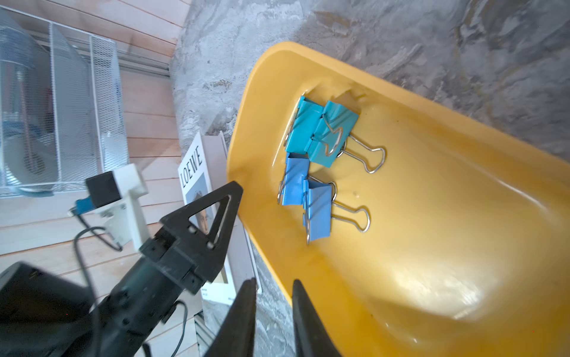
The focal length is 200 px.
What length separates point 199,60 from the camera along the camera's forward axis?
432mm

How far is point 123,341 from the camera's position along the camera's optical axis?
0.569 ft

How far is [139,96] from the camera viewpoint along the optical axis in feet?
2.016

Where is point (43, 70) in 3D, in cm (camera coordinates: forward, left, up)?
(43.9, 50.9, 21.7)

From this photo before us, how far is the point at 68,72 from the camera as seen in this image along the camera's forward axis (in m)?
0.454

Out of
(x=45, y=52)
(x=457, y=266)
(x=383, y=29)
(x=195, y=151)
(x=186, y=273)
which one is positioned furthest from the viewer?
(x=45, y=52)

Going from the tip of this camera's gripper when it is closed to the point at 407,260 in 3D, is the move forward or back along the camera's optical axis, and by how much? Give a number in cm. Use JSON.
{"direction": "forward", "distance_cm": 6.1}

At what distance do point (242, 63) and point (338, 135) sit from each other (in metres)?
0.212

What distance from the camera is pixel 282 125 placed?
9.35 inches

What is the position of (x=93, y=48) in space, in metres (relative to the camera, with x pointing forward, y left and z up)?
(0.474, 0.430, 0.282)

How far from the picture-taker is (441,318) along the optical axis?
0.142m

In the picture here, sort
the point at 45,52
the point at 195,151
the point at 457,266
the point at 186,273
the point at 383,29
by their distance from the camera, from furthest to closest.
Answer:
the point at 45,52 → the point at 195,151 → the point at 186,273 → the point at 383,29 → the point at 457,266

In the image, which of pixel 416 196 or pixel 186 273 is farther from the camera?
pixel 186 273

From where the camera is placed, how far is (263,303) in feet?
1.041

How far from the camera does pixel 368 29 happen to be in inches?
6.57

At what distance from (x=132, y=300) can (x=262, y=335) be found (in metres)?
0.230

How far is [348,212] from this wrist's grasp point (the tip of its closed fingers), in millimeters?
121

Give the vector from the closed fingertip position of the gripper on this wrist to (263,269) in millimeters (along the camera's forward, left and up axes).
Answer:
(215, 17, -84)

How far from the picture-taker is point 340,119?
172 millimetres

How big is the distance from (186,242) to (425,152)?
20.0 centimetres

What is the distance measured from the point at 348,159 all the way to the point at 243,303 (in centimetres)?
15.1

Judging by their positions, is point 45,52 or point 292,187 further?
point 45,52

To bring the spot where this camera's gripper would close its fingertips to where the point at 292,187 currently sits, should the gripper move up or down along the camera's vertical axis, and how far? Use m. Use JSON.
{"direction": "up", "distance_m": 0.039}

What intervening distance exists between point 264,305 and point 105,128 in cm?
50.4

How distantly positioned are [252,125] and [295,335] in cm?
18.2

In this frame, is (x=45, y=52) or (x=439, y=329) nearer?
(x=439, y=329)

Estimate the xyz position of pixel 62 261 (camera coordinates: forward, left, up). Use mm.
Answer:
(463, 490, -185)
